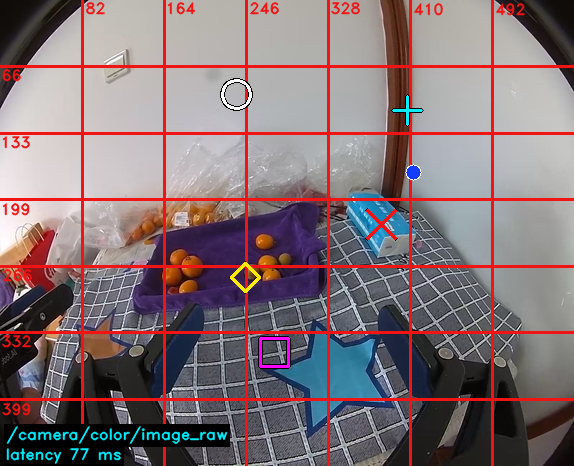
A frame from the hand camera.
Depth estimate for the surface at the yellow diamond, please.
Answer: 40 cm
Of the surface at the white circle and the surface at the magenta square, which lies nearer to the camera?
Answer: The surface at the magenta square
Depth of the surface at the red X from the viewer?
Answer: 40 cm
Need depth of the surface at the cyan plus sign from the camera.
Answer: 49 cm
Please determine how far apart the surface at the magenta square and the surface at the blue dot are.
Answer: 61 cm
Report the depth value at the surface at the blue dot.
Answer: 57 cm
